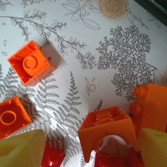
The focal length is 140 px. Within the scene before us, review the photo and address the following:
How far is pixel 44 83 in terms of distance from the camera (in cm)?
14.8

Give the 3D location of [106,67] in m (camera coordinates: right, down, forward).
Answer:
(0.024, -0.016, 0.141)

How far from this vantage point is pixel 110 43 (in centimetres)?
14.1

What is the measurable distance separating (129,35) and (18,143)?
0.133 meters

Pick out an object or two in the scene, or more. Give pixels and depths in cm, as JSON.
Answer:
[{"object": "orange arch brick", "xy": [106, 127], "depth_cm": 7.6}]

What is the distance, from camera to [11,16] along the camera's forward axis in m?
0.157

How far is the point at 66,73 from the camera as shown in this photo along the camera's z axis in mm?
146

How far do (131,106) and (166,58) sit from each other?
6.0cm

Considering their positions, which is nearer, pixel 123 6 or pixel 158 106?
pixel 158 106

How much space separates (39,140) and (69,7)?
0.136m

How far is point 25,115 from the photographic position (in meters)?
0.138

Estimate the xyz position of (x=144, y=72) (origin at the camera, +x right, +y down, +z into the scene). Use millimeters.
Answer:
(62, -12, 135)

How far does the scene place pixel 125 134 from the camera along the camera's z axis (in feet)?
0.245

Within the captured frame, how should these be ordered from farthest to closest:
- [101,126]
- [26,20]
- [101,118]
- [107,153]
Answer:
[26,20], [107,153], [101,118], [101,126]

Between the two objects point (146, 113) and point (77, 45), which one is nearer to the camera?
point (146, 113)

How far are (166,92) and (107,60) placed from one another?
64 millimetres

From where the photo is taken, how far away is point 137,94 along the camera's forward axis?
12.2 cm

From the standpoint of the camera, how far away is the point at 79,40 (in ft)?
0.478
